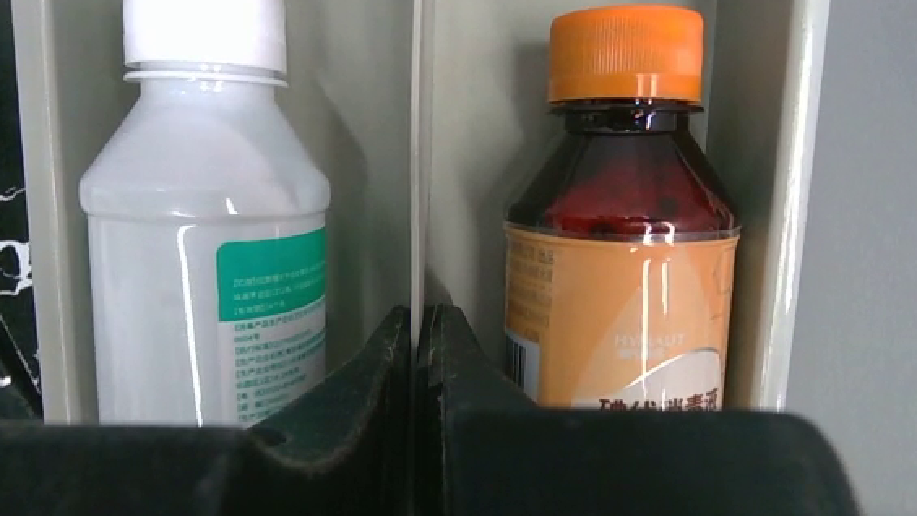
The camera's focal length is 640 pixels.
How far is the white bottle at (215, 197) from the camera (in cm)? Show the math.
Actual span ≈ 4.3 cm
Opposite edges: (80, 197), (330, 197)
Span in pixels = 330 − 80 = 250 px
Depth = focal length × actual span / span in pixels = 640 × 4.3 / 250 = 11.0 cm
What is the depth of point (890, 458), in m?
0.197
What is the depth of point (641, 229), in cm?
10.6
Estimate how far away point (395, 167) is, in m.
0.148
